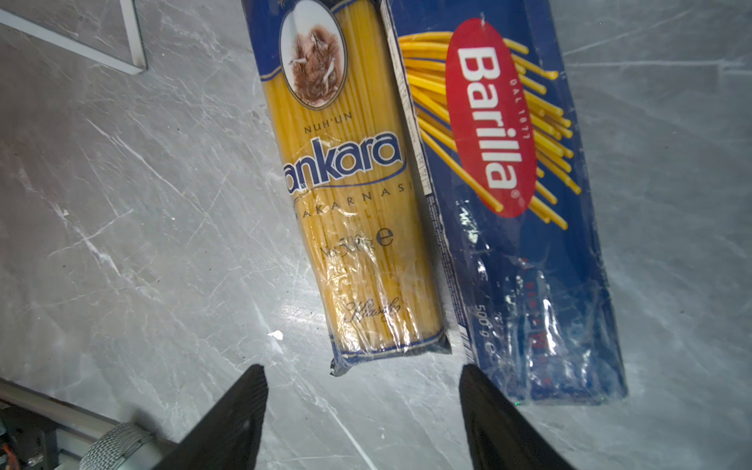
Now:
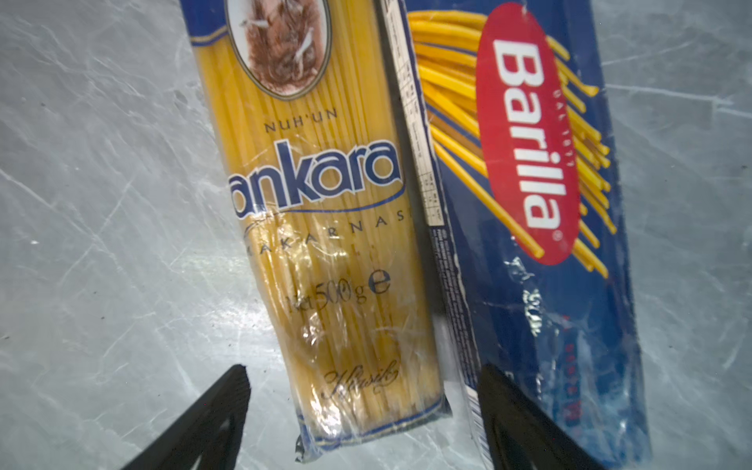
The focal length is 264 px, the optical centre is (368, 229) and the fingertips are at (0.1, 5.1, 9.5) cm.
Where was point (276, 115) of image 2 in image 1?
[312, 121]
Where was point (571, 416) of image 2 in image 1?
[537, 344]
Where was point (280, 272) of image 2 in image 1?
[316, 230]
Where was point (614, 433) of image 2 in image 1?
[578, 363]
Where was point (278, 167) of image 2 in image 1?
[313, 156]
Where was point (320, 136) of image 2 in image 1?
[341, 133]
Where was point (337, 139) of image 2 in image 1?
[353, 134]
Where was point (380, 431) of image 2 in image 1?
[387, 351]
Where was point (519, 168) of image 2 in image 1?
[481, 143]
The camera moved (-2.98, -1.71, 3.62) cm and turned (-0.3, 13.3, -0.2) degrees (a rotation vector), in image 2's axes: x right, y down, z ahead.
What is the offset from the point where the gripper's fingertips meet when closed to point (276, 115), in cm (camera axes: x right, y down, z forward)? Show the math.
Same point in image 1: (312, 121)
Lens distortion: small
Corrected for the turn = (312, 121) rotated by (0.3, -13.3, 0.2) degrees = (244, 110)
Parallax in x = 244 - 276 = -32 px
Pixels from centre = 244 - 368 = -124 px
Depth = (focal length * move right - pixels from centre * move ahead) / parallax = (264 * (-2.98) - (-124) * 3.62) / (-32) = (-786.72 - (-448.88)) / (-32) = -337.84 / (-32) = 10.6 cm
Right of the camera ~ -3.7 cm
Down from the camera ~ -4.3 cm
From the fingertips = (right, down, depth) - fingertips = (-3.7, -4.3, 10.6) - (0.1, 5.1, 9.5) = (-3.8, -9.4, 1.1) cm
Would the fingertips close on that exact spot? no
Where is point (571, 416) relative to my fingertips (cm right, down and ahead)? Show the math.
Same point in image 1: (537, 344)
Lens distortion: small
Corrected for the turn = (537, 344) rotated by (0.3, -13.3, 0.2) degrees = (460, 331)
Parallax in x = 460 - 571 = -111 px
Pixels from centre = 460 - 368 = 92 px
Depth = (focal length * move right - pixels from centre * move ahead) / parallax = (264 * (-2.98) - 92 * 3.62) / (-111) = (-786.72 - 333.04) / (-111) = -1119.76 / (-111) = 10.1 cm
Right of the camera ~ 7.8 cm
Down from the camera ~ 6.7 cm
From the fingertips = (right, down, depth) - fingertips = (7.8, 6.7, 10.1) - (0.1, 5.1, 9.5) = (7.7, 1.6, 0.6) cm
Would the fingertips close on that exact spot? no
